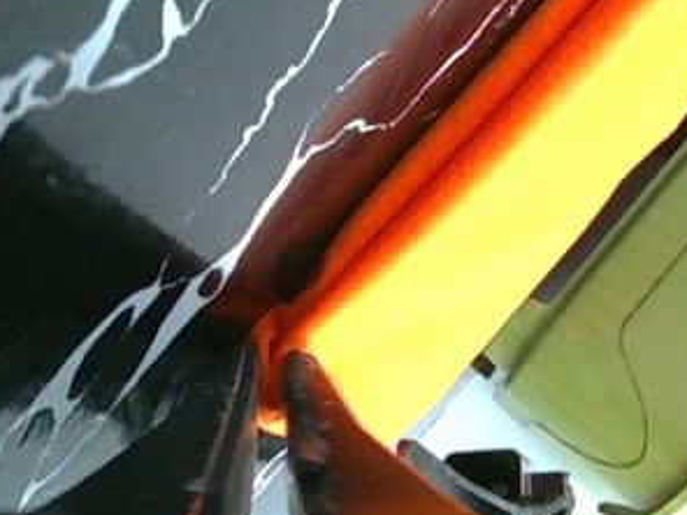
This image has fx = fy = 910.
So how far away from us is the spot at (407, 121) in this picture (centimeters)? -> 14.7
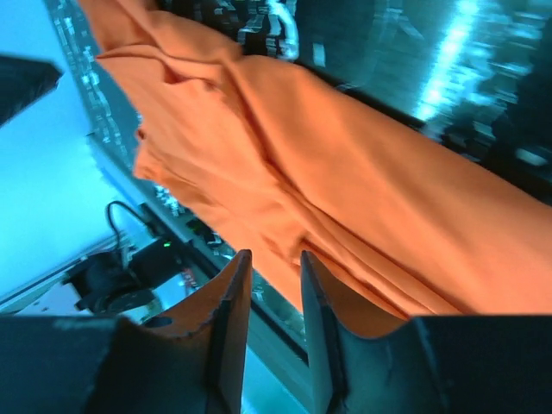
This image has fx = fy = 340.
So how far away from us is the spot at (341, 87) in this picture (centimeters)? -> 16.6
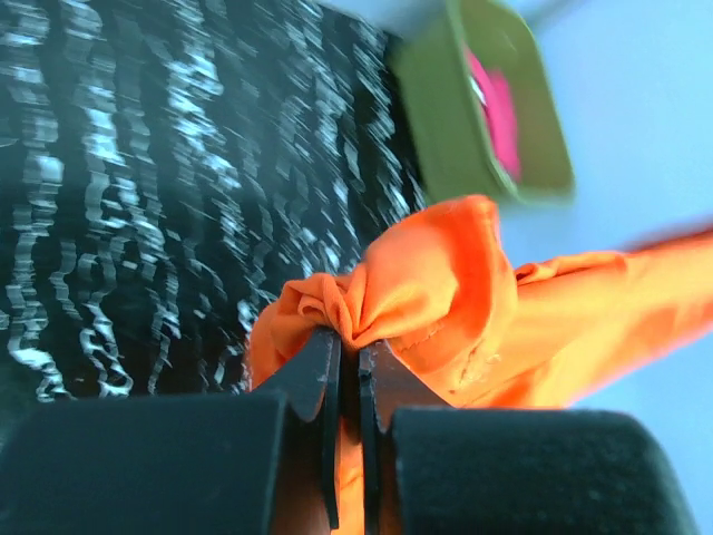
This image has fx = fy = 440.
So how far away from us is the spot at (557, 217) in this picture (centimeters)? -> 86.7
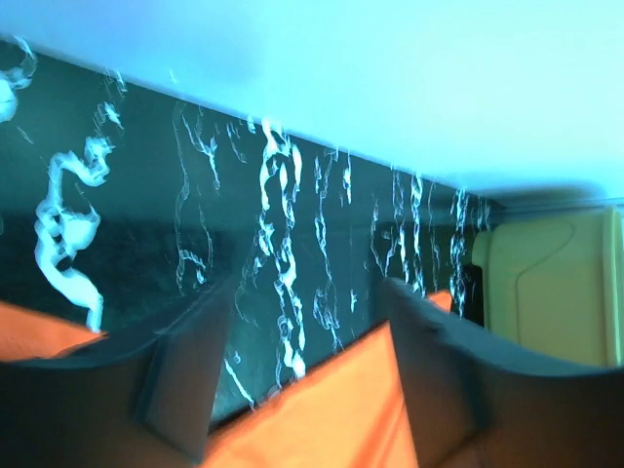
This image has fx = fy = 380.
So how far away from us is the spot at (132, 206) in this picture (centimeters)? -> 18.8
